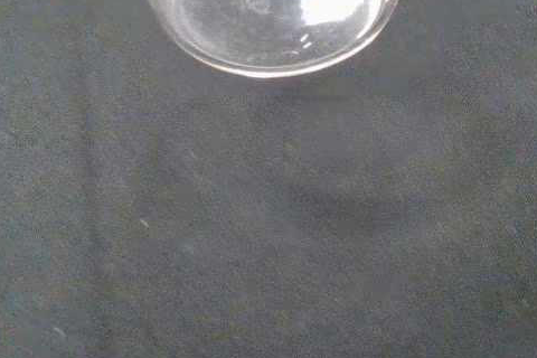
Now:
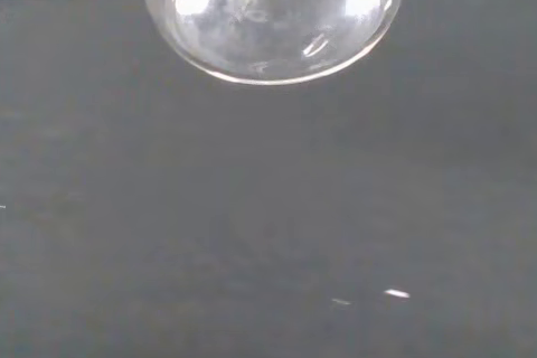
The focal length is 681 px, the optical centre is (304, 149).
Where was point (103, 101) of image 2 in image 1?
out of view
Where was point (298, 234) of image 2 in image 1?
out of view
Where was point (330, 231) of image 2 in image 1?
out of view
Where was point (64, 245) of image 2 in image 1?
out of view
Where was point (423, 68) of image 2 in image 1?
out of view
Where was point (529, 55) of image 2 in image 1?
out of view
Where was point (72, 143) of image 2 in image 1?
out of view
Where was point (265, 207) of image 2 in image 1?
out of view
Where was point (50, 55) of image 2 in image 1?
out of view
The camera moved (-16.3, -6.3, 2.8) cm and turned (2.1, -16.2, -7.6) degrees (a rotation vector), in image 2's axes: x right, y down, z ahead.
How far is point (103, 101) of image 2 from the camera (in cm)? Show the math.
Same point in image 1: out of view, so can't triangulate
Depth by eye ≈ 29.8 cm
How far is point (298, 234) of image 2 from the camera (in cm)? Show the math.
Same point in image 1: out of view, so can't triangulate
Depth by eye ≈ 23.4 cm
